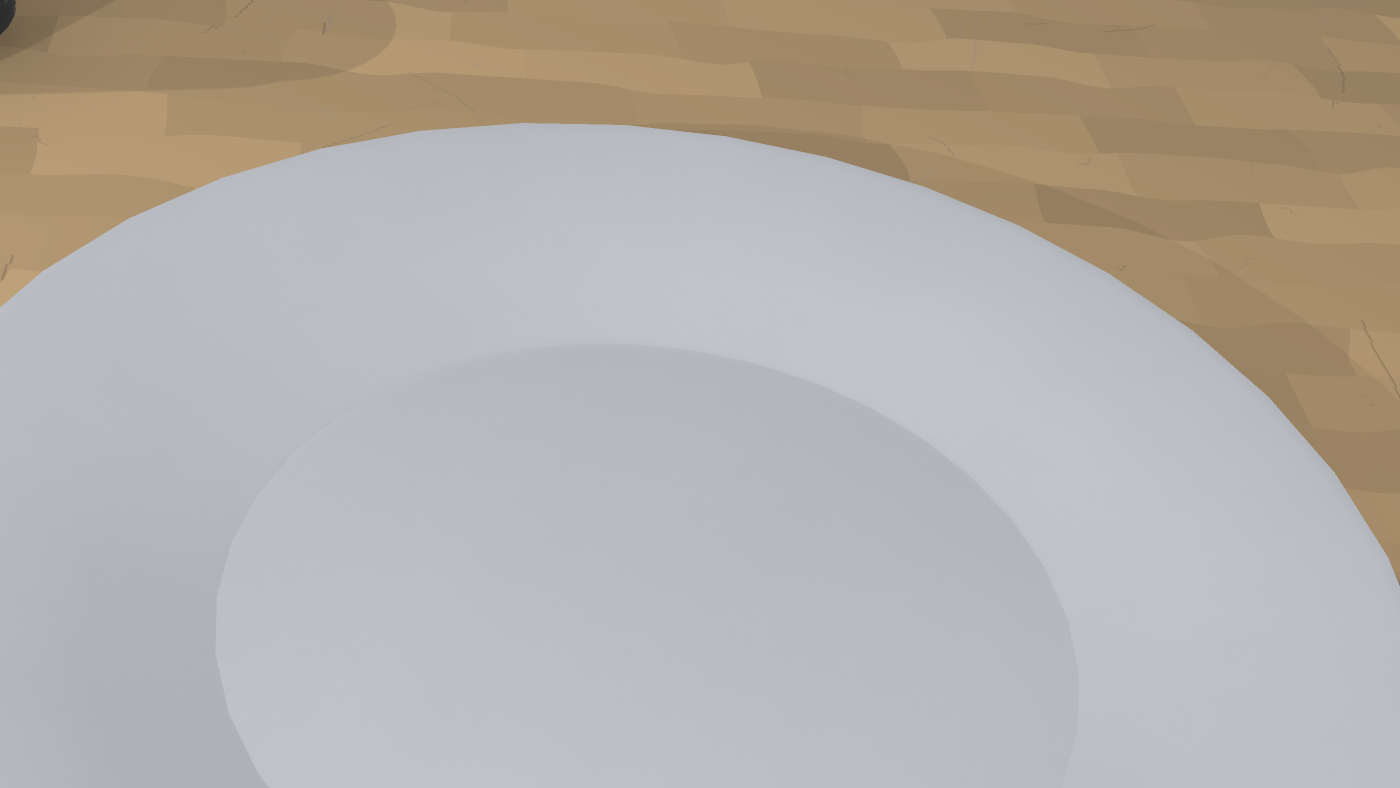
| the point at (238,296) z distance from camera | 36 centimetres. |
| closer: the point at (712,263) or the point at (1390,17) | The point at (712,263). |
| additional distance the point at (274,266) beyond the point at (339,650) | 6 centimetres. |
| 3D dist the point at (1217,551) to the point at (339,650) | 16 centimetres. |
